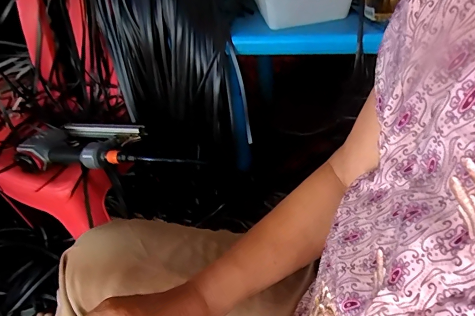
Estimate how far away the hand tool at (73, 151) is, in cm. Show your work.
Edge pixels: (24, 140), (139, 139)
Real size across the view ≈ 24.4 cm
Size in pixels = √((139 − 24)² + (140 − 139)²) = 115 px
Focal length ≈ 370 px
Distance = focal length × real size / size in pixels = 370 × 24.4 / 115 = 78.5 cm
